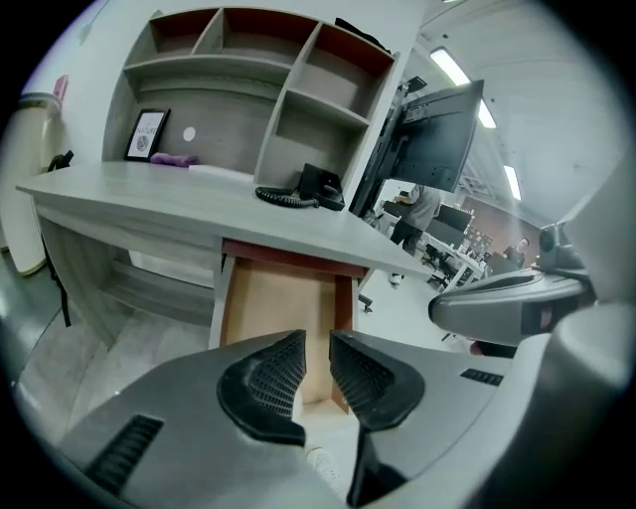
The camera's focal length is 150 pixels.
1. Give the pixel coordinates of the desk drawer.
column 283, row 303
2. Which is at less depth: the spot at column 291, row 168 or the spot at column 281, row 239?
The spot at column 281, row 239
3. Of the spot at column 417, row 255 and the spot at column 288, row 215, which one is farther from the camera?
The spot at column 417, row 255
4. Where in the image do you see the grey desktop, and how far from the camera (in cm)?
column 190, row 204, 11.6 cm
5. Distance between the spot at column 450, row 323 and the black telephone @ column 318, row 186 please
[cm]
39.5 cm
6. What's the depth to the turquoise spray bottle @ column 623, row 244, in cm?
No turquoise spray bottle visible
